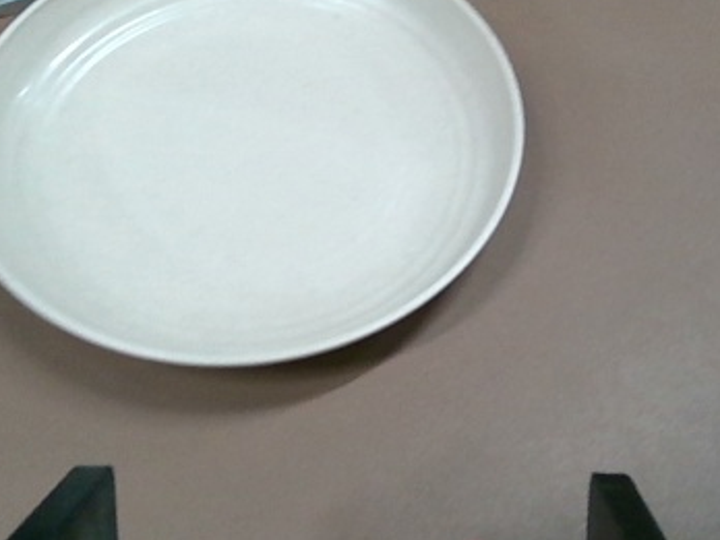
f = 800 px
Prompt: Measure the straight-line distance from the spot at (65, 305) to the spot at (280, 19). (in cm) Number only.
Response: 15.2

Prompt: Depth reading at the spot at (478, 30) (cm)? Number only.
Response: 30.3

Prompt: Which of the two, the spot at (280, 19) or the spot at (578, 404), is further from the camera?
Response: spot at (280, 19)

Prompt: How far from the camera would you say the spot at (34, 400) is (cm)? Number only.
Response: 25.9

